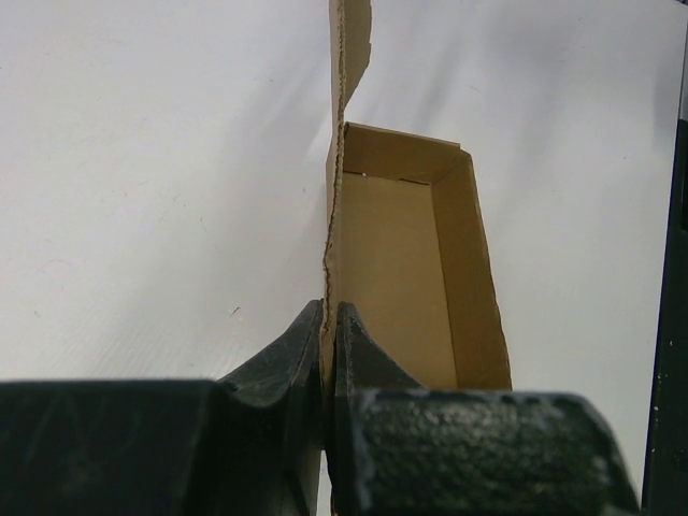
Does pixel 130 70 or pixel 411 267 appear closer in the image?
pixel 411 267

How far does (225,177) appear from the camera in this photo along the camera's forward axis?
0.323m

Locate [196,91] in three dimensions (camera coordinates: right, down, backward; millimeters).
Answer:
(-122, -139, -350)

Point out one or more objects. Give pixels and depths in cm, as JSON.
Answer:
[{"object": "tray", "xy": [392, 269], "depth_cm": 30.5}]

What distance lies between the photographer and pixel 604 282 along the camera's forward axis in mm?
344

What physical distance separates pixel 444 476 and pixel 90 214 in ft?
1.064

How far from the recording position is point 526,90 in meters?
0.419

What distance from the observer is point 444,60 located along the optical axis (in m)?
0.416

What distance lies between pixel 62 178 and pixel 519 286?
348 mm

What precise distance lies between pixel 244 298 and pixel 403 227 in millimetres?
127

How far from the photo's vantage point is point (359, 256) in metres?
0.303

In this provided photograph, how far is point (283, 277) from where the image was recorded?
29.9 centimetres

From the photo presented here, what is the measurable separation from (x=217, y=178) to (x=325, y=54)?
166 mm

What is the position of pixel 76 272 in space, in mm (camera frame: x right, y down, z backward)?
(-176, 9, -277)

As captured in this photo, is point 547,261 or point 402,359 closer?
point 402,359

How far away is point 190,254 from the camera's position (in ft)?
0.967

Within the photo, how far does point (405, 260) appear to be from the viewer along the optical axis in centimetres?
31.0
